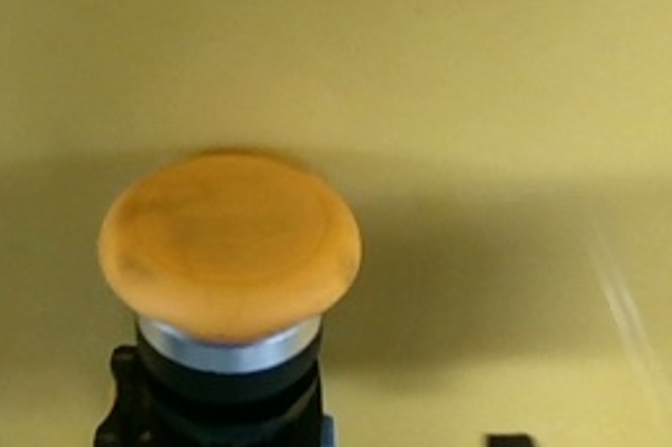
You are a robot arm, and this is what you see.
the yellow button width (real) = 37 mm
distance from camera to the yellow button = 150 mm
